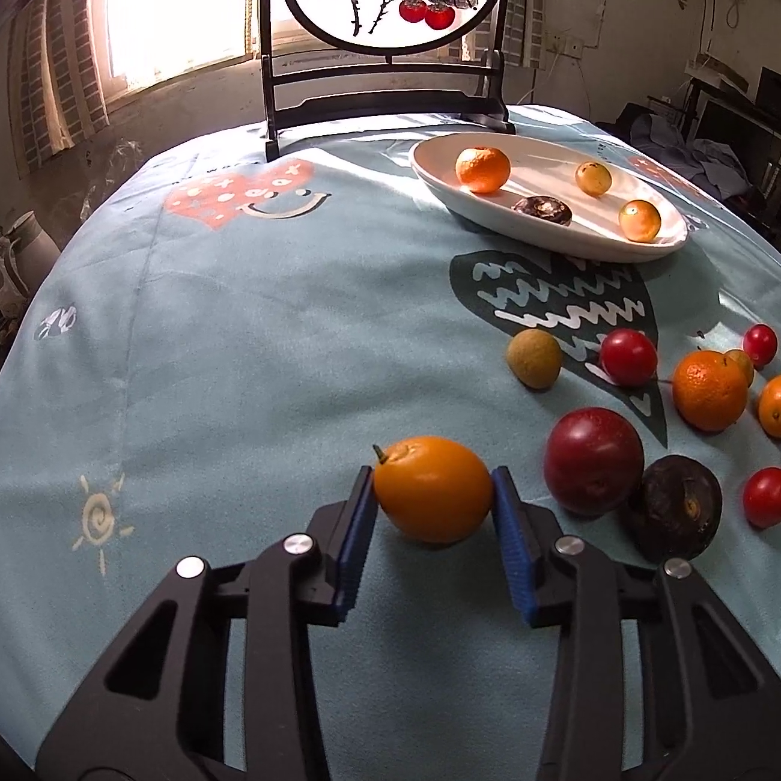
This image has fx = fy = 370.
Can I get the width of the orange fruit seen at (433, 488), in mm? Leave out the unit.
37
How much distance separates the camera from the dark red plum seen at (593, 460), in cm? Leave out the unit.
11.2
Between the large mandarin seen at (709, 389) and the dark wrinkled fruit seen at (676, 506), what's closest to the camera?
dark wrinkled fruit
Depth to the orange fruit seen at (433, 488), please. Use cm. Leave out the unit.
10.3
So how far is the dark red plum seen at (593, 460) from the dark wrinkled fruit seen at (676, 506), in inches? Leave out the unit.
1.7
